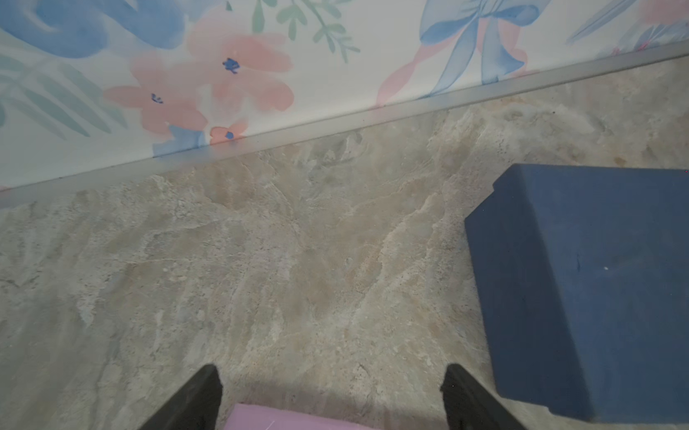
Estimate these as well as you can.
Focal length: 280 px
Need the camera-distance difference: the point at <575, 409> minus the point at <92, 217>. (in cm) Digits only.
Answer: -9.1
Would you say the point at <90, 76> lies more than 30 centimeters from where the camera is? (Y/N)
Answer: N.
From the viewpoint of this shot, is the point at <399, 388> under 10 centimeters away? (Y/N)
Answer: N.
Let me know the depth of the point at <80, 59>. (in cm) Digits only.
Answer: 18.8
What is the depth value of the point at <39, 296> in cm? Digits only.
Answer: 20.0
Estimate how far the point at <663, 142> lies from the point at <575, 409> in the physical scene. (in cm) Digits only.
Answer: 32.3
